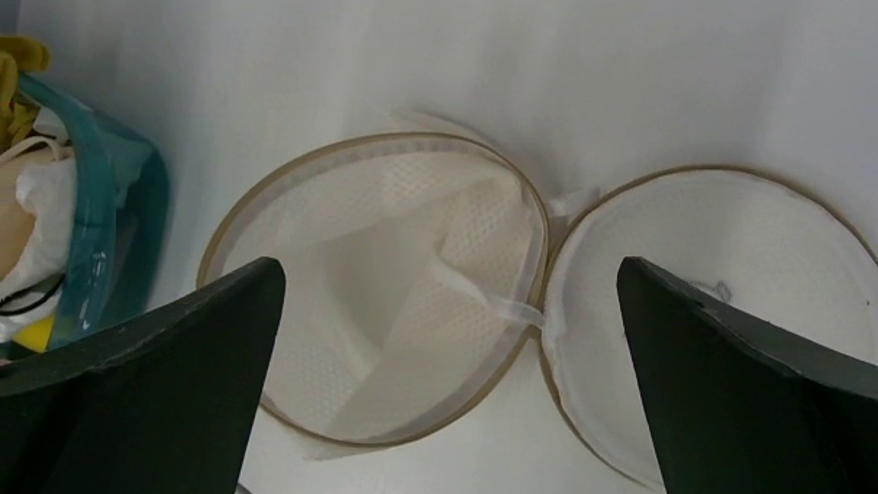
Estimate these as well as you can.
the laundry bag at [410, 236] left or right of hand ... left
the laundry bag at [410, 236] ahead of fingertips along the gripper's axis ... 12.4 cm
